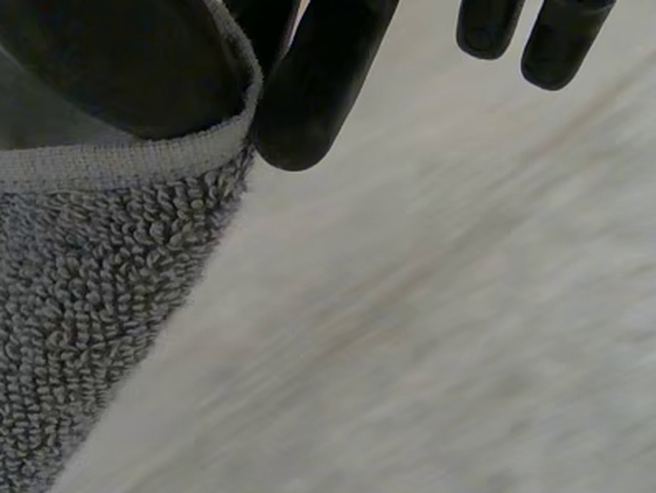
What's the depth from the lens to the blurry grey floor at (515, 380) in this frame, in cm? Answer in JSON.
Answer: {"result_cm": 57.8}
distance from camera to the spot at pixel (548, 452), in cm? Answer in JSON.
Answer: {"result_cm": 55.1}
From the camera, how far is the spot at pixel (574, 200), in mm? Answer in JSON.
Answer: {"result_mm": 627}
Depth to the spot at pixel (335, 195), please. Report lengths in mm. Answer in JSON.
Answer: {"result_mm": 688}
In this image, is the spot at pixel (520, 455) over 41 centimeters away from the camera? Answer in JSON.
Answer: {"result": true}
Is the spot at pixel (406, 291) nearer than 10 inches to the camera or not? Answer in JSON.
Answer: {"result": false}
